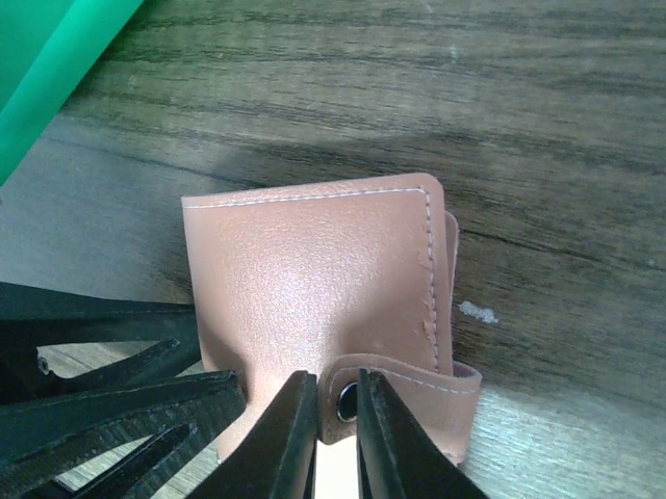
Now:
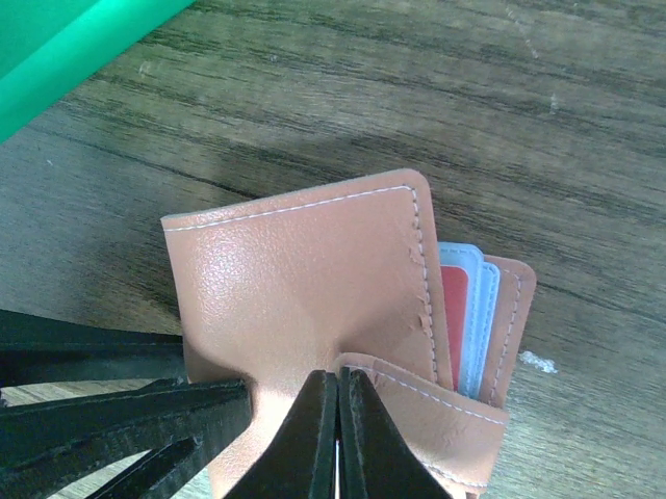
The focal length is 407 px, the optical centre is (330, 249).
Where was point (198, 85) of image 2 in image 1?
[169, 88]
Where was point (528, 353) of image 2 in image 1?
[467, 304]
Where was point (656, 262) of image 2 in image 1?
[578, 198]
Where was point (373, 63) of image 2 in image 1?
[294, 45]
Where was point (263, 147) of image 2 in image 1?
[221, 132]
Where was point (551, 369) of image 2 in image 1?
[491, 319]
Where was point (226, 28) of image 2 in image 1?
[184, 37]
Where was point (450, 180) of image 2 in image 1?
[371, 140]
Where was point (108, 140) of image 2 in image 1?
[114, 144]
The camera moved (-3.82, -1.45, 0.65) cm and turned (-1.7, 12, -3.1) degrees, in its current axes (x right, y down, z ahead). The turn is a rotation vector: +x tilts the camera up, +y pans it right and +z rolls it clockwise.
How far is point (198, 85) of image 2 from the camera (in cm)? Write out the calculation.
In image 1: (169, 88)
Lens distortion: small
Without the rotation = (169, 88) rotated by (1.7, -12, 3.1) degrees = (68, 42)
Parallax in x = 68 − 198 = -130 px
Pixels from centre = 68 − 330 = -262 px
Depth = (focal length × move right − pixels from centre × move ahead) / parallax = (407 × (-3.82) − (-262) × 0.65) / (-130) = (-1554.74 − (-170.3)) / (-130) = -1384.44 / (-130) = 10.6 cm
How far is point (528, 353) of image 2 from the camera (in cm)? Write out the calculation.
In image 1: (467, 304)
Lens distortion: small
Without the rotation = (467, 304) rotated by (1.7, -12, 3.1) degrees = (374, 294)
Parallax in x = 374 − 528 = -154 px
Pixels from centre = 374 − 330 = 44 px
Depth = (focal length × move right − pixels from centre × move ahead) / parallax = (407 × (-3.82) − 44 × 0.65) / (-154) = (-1554.74 − 28.6) / (-154) = -1583.34 / (-154) = 10.3 cm
